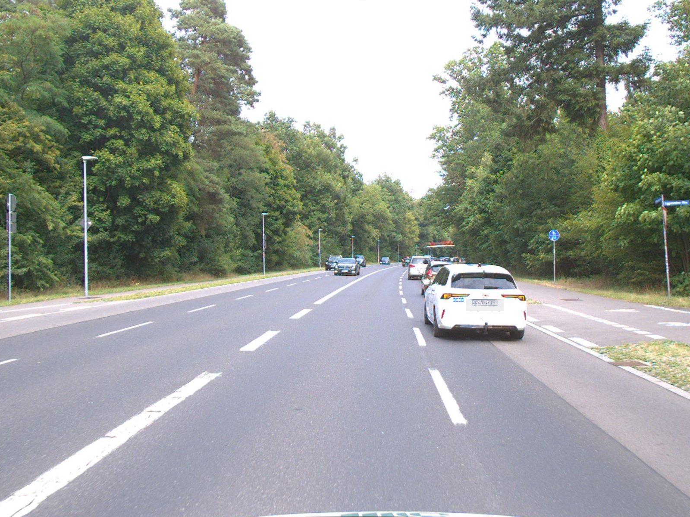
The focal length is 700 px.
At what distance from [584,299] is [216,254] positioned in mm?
35466

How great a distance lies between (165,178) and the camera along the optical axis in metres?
38.5

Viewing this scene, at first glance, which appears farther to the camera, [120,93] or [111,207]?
[111,207]

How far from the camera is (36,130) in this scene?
3056 cm

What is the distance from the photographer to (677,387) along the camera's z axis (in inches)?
345

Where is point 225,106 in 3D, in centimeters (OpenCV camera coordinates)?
(-888, -1084, 5211)

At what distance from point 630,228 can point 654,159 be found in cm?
269

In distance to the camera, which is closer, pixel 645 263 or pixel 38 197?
pixel 38 197

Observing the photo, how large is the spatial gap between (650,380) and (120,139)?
34.7 meters

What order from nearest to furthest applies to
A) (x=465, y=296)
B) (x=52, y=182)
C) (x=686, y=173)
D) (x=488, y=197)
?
(x=465, y=296)
(x=686, y=173)
(x=52, y=182)
(x=488, y=197)

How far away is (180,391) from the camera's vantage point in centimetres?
792

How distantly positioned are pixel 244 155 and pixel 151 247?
87.8ft

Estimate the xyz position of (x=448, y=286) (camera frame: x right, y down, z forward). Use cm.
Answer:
(198, 52, 1334)

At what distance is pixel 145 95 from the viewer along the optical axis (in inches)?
1383

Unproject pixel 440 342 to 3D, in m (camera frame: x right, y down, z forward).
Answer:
(1.77, 1.50, 12.97)

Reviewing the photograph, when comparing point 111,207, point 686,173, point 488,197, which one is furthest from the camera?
point 488,197

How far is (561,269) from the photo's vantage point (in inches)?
1830

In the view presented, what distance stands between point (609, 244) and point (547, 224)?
1565 centimetres

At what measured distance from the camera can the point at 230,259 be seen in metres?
57.3

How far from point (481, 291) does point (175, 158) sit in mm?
28719

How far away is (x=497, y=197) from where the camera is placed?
58.2 metres

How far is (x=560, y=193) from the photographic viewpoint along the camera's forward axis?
4934 centimetres

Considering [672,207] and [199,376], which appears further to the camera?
[672,207]
